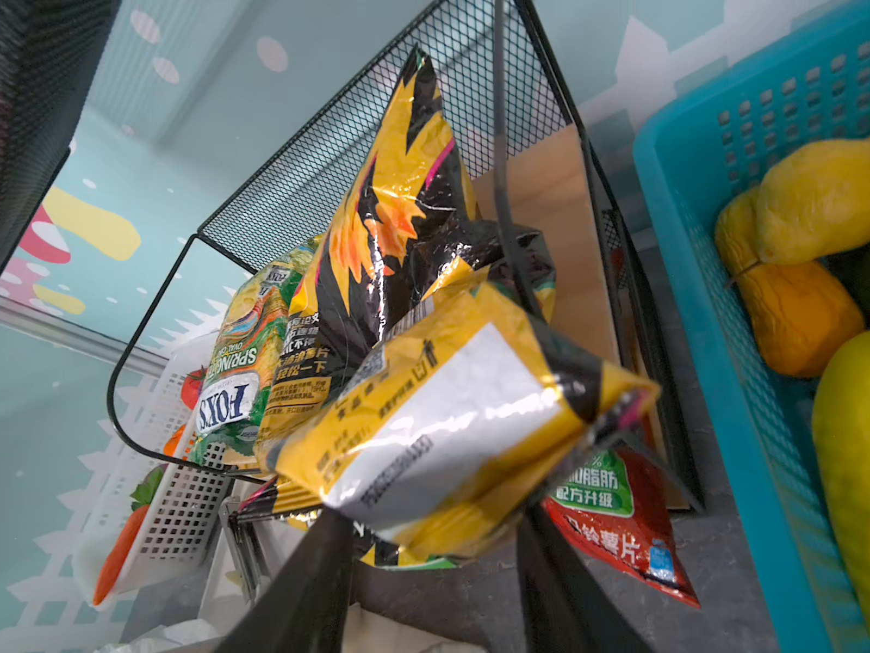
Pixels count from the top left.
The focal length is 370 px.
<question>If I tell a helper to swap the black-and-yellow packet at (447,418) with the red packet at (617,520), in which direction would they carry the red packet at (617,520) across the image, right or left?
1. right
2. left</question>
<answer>2. left</answer>
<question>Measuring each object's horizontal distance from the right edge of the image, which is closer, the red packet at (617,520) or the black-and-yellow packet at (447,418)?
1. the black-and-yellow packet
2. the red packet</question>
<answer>2. the red packet</answer>
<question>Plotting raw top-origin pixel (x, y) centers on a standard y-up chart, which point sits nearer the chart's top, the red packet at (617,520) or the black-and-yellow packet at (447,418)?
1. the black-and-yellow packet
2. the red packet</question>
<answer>2. the red packet</answer>
